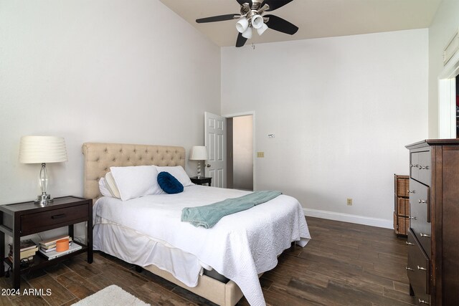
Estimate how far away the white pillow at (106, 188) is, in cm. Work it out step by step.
Endpoints: (101, 177), (110, 197)
Real size ≈ 25.6 cm
Size in the image = √((110 - 101)² + (197 - 177)²) = 22 px
Focal length ≈ 220 px
Depth = focal length × real size / size in the image = 220 × 25.6 / 22 = 256.0 cm
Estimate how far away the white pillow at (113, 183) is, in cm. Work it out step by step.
Endpoints: (106, 172), (118, 198)
Real size ≈ 32.6 cm
Size in the image = √((118 - 106)² + (198 - 172)²) = 29 px
Depth = focal length × real size / size in the image = 220 × 32.6 / 29 = 247.3 cm
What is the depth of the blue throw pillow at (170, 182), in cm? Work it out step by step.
Endpoints: (159, 172), (180, 193)
Real size ≈ 37.8 cm
Size in the image = √((180 - 159)² + (193 - 172)²) = 30 px
Depth = focal length × real size / size in the image = 220 × 37.8 / 30 = 277.2 cm
